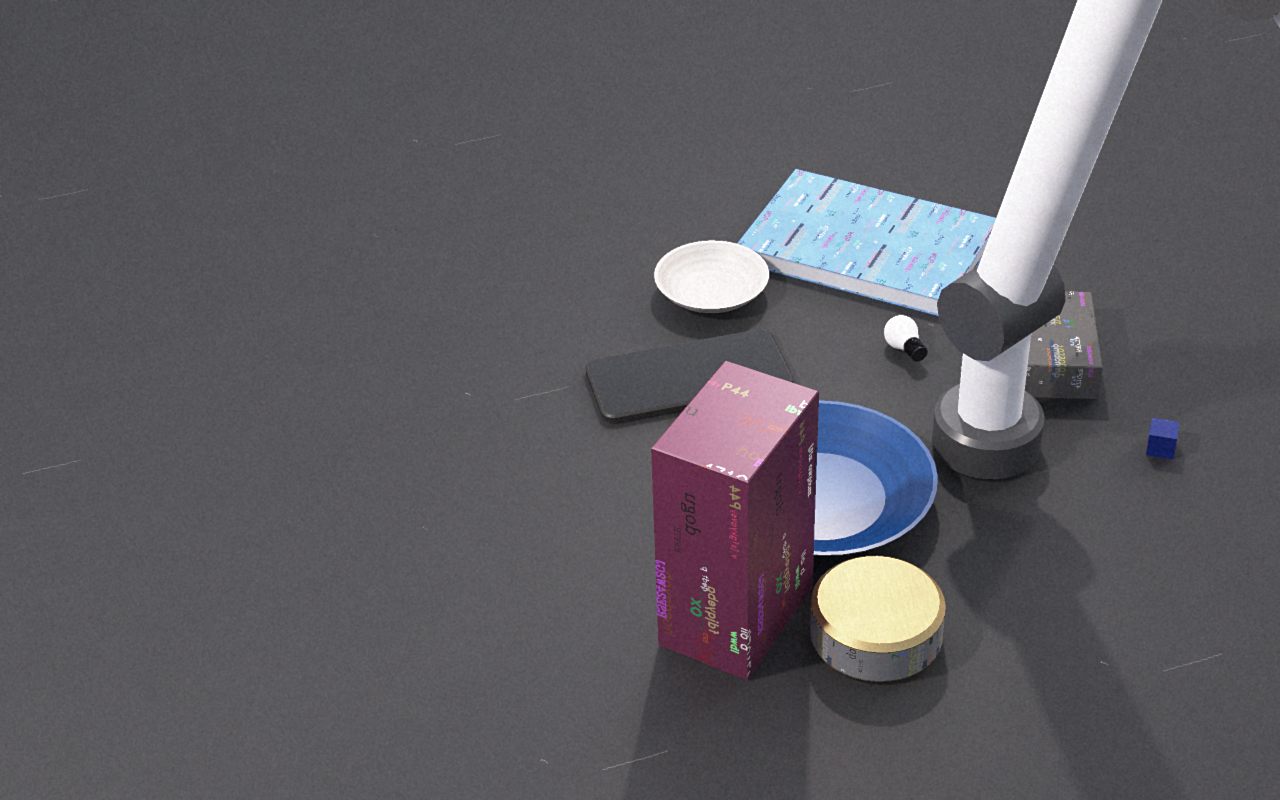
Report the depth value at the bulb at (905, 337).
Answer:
Approximately 1.49 meters.
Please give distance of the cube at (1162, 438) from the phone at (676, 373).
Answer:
0.35 meters or so.
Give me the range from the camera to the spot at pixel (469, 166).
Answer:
I'd say 1.73 meters.
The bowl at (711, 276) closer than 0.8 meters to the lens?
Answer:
Nope
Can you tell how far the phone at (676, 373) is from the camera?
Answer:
Estimated at 1.49 meters.
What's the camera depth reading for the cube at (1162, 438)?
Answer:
About 1.40 meters from the camera.
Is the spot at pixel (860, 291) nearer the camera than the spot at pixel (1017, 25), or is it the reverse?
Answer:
The spot at pixel (860, 291) is the nearer one.
